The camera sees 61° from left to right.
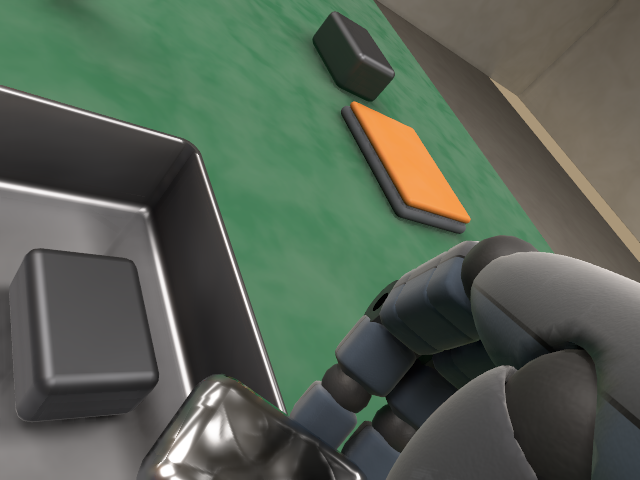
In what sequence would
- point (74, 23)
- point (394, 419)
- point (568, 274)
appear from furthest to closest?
1. point (74, 23)
2. point (394, 419)
3. point (568, 274)

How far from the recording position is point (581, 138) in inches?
276.12

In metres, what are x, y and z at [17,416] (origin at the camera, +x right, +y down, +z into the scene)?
(-0.096, 0.056, 0.171)

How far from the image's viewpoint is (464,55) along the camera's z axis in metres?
6.78

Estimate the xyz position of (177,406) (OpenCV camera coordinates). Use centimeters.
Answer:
(-5.5, 6.4, 20.8)

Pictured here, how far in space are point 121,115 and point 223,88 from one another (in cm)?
11.5

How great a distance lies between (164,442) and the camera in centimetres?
12.4

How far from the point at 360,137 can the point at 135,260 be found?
0.983 feet

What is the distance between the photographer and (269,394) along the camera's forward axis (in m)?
0.18

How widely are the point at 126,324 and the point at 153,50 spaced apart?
0.843 feet

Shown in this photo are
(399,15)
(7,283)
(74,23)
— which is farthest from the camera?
(399,15)

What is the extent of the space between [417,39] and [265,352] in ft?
19.96

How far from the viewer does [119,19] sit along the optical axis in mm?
377

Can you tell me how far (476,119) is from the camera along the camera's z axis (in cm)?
505.4

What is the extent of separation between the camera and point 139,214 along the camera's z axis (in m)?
0.26

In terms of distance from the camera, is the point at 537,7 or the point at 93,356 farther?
the point at 537,7

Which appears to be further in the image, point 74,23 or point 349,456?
point 74,23

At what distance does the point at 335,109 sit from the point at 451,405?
18.68 inches

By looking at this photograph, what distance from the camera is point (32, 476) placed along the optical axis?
0.535 feet

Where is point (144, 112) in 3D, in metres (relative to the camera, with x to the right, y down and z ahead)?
(-0.106, -0.077, 0.325)

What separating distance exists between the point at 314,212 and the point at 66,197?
0.571 ft

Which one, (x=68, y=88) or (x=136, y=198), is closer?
(x=136, y=198)

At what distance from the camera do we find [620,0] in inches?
272.16
